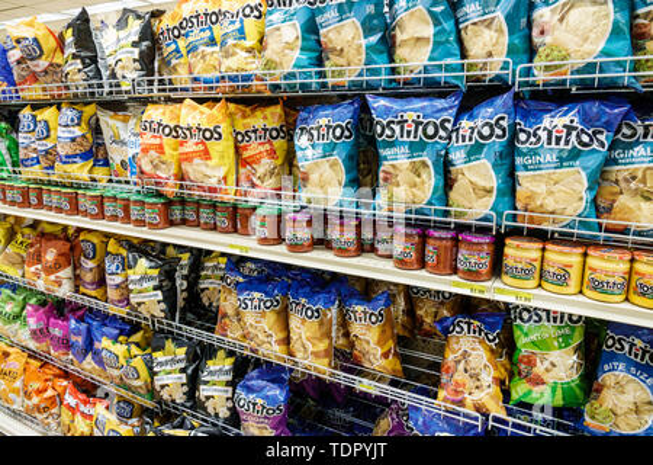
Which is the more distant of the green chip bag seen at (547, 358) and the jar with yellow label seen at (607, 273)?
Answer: The green chip bag
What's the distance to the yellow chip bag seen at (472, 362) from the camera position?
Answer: Roughly 1.66 meters
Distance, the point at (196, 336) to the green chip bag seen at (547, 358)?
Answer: Roughly 1.39 meters
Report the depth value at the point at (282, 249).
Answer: Roughly 1.81 meters
